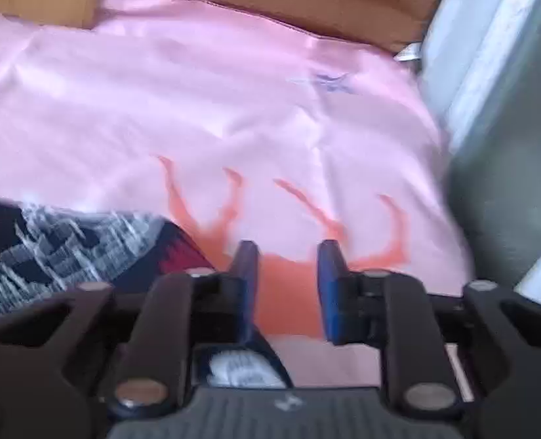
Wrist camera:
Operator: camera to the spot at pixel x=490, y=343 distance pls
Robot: around 73 millimeters
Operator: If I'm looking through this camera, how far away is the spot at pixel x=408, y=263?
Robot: around 289 millimeters
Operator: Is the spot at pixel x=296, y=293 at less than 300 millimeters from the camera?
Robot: yep
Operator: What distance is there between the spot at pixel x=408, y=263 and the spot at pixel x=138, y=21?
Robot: around 350 millimeters
